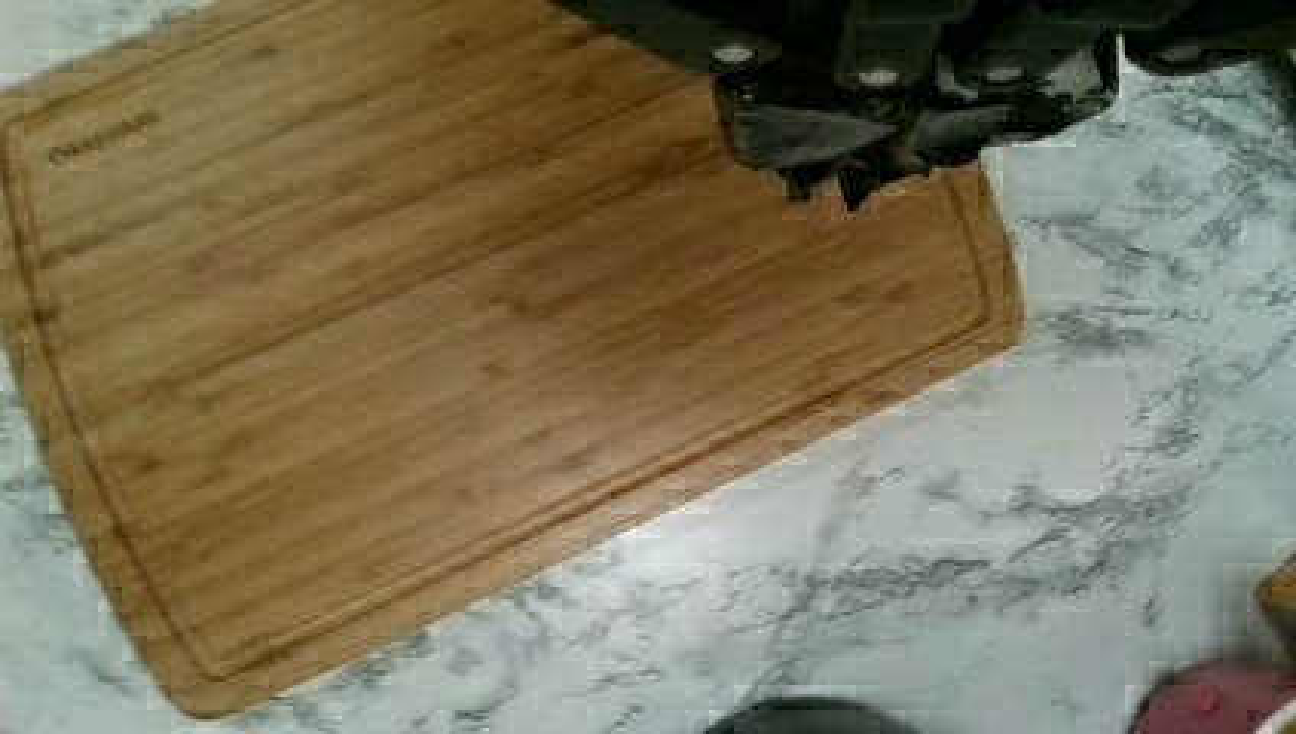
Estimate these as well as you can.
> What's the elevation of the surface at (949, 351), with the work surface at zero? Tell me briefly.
The surface at (949, 351) is 0.6 in above the work surface.
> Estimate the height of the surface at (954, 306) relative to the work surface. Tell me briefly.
The surface at (954, 306) is 0.7 in above the work surface.
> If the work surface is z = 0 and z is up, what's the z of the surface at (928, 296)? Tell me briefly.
Relative to the work surface, the height of the surface at (928, 296) is 0.7 in.
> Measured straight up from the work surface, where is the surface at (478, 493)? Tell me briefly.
The surface at (478, 493) is 0.6 in above the work surface.
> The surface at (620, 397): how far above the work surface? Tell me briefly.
The surface at (620, 397) is 0.7 in above the work surface.
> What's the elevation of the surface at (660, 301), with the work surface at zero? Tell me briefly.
Measured up from the work surface, the surface at (660, 301) is at 0.6 in.
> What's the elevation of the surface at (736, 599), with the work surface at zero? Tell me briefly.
The surface at (736, 599) is 0.0 in above the work surface.
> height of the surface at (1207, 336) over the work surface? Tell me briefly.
Measured up from the work surface, the surface at (1207, 336) is at 0.0 in.
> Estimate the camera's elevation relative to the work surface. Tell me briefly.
The lens's height over the work surface is 16.8 in.
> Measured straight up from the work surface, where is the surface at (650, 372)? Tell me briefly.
The surface at (650, 372) is 0.7 in above the work surface.
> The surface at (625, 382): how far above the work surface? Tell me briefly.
The surface at (625, 382) is 0.7 in above the work surface.
